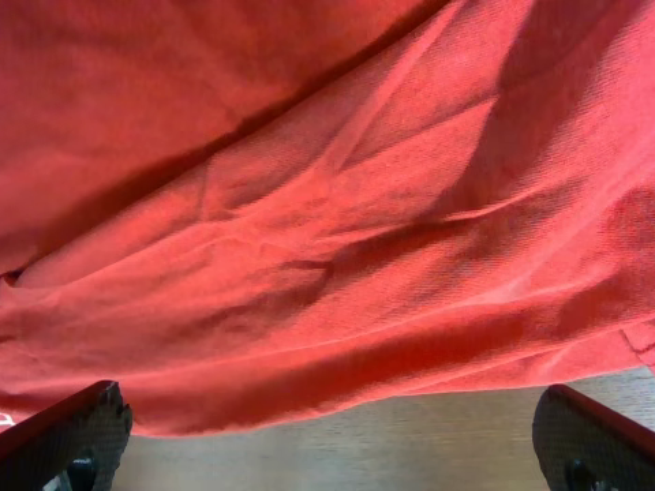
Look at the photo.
Question: please estimate depth for the spot at pixel <497, 251>
Answer: 159mm

Question: please estimate depth for the spot at pixel <317, 209>
Answer: 171mm

Question: please estimate depth for the spot at pixel <482, 418>
Answer: 215mm

Question: please estimate depth for the spot at pixel <107, 405>
Answer: 88mm

Question: please estimate depth for the spot at pixel <2, 377>
Answer: 281mm

Question: please estimate depth for the spot at pixel <73, 154>
Answer: 190mm

